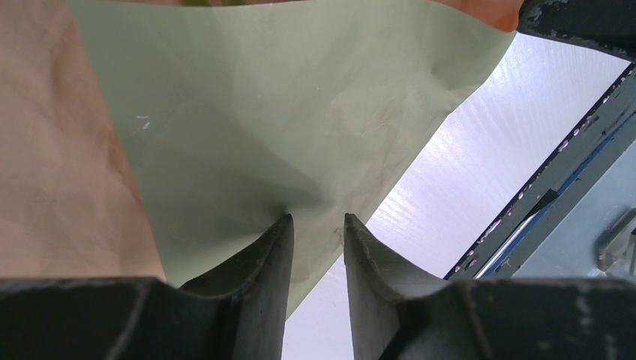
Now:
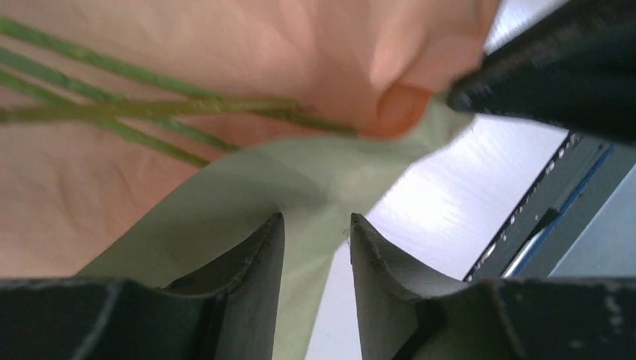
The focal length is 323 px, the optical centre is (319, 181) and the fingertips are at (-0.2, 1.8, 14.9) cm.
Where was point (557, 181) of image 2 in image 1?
[564, 161]
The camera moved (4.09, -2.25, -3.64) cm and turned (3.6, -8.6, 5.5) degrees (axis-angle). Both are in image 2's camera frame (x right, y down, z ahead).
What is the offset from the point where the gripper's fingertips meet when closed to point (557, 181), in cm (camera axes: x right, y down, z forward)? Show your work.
In image 1: (564, 161)
Lens distortion: small
Corrected for the turn = (564, 161) rotated by (-3.6, 8.6, -5.5) degrees = (647, 151)
Disparity in x = 647 - 557 = 90 px
Pixels from centre = 647 - 319 = 328 px
Depth = (focal length · move right - pixels from centre · move ahead) / disparity = (323 · 4.09 - 328 · (-3.64)) / 90 = (1321.07 - (-1193.92)) / 90 = 2514.99 / 90 = 27.9 cm
Right of the camera ≈ 20.8 cm
Down from the camera ≈ 0.0 cm
From the fingertips = (right, down, depth) - fingertips = (20.8, 0.0, 27.9) - (-0.2, 1.8, 14.9) = (21.0, -1.8, 13.0) cm
Between the fingers? no
